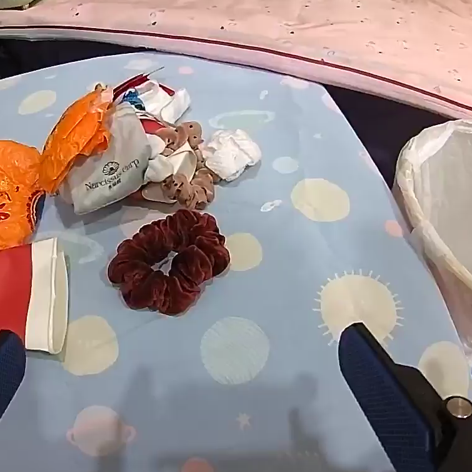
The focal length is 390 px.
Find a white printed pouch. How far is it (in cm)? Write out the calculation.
Pixel: (109, 179)
Endpoints: (81, 215), (141, 126)
Apparent span = √((141 - 81)² + (215 - 126)²) = 107 px
Actual span ≈ 8.6 cm
Depth = focal length × actual span / apparent span = 390 × 8.6 / 107 = 31.3 cm
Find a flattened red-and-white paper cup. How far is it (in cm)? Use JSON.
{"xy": [12, 295], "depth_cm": 25.1}
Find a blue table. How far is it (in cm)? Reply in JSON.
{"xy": [241, 411], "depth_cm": 21.9}
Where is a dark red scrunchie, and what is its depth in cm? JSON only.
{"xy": [169, 261], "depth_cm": 28.6}
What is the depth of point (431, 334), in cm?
23.1
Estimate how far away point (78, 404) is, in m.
0.227
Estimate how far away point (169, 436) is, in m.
0.212
